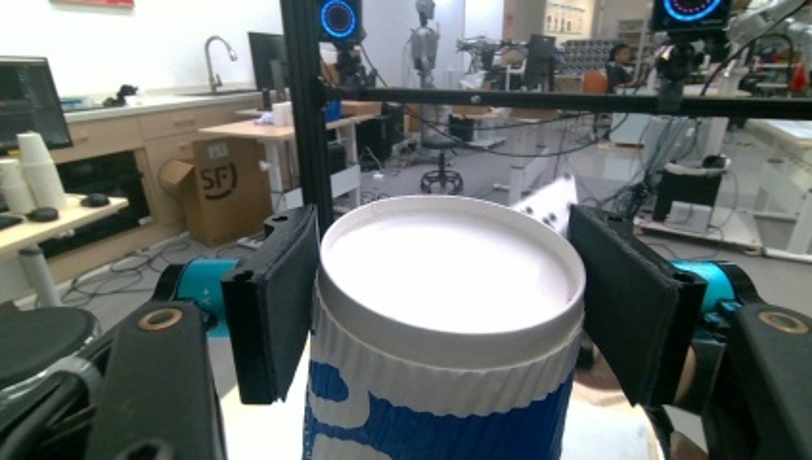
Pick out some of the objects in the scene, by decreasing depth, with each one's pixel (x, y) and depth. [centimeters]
humanoid robot: [424, 41]; 415.7 cm
black stool: [451, 181]; 352.1 cm
black computer monitor: [539, 66]; 286.0 cm
black computer monitor: [270, 64]; 268.6 cm
cardboard box: [347, 108]; 266.0 cm
cardboard box: [223, 192]; 255.4 cm
black computer mouse: [92, 200]; 143.8 cm
black computer monitor: [29, 100]; 143.5 cm
white paper cup stack: [41, 173]; 133.9 cm
white paper cup stack: [20, 200]; 133.3 cm
black computer mouse: [43, 213]; 129.8 cm
black stool: [31, 342]; 92.7 cm

